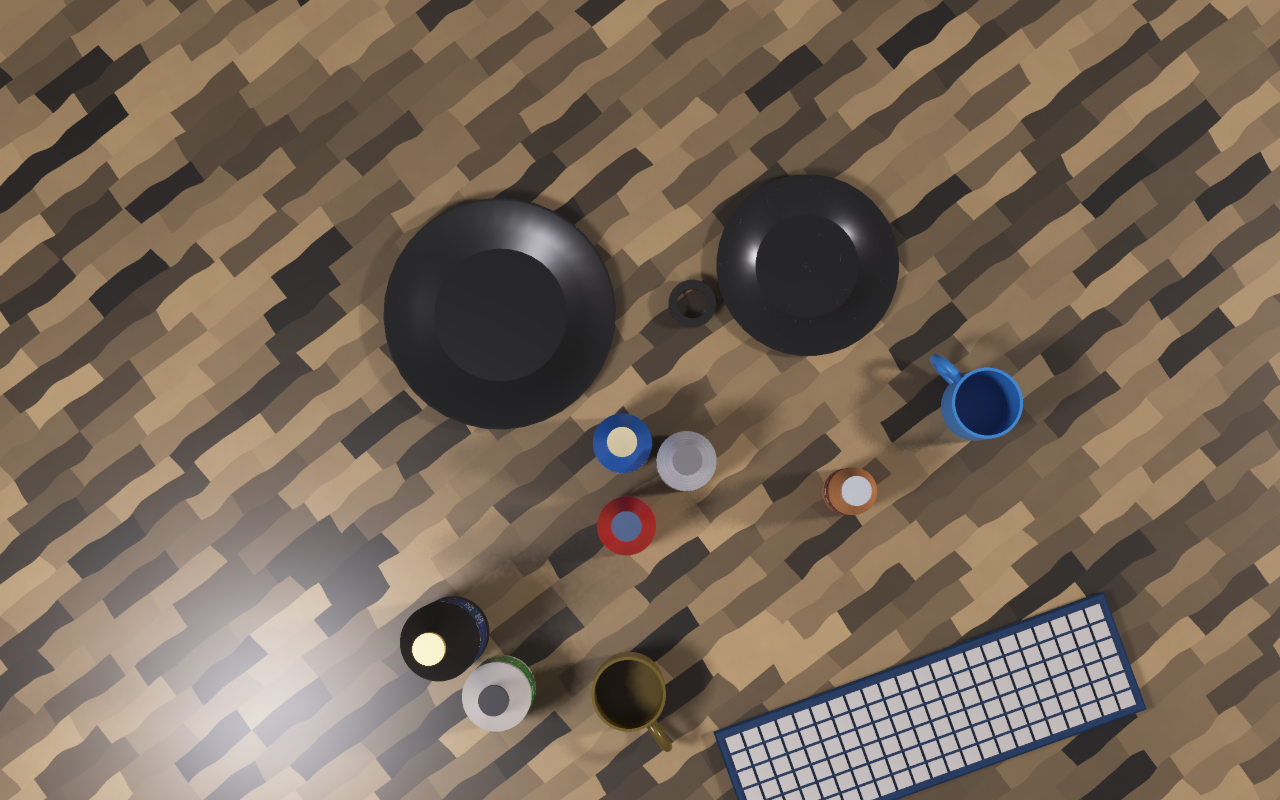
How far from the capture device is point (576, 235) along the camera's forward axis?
255.9 centimetres

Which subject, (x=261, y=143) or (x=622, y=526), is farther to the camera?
(x=261, y=143)

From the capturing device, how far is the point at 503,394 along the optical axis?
2.562 m

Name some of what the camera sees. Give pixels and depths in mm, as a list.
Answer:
- bottle [499,693]: 2389 mm

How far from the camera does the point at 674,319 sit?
100.88 inches

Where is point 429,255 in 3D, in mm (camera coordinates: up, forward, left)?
(152, 2564, 221)

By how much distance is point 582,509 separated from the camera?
256.6 centimetres

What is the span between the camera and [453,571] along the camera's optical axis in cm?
256.3

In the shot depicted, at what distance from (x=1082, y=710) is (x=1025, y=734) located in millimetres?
65

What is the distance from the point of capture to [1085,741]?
2556mm

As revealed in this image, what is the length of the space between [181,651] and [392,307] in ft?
1.391

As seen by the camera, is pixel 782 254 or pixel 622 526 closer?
pixel 622 526

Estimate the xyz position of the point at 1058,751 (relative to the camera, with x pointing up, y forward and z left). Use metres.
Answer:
(-0.368, 2.555, -0.439)

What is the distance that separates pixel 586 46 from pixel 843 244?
34.4cm

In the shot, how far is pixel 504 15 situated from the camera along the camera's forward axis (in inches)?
101.91

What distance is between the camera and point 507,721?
2.426 meters

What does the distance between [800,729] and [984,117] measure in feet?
2.211
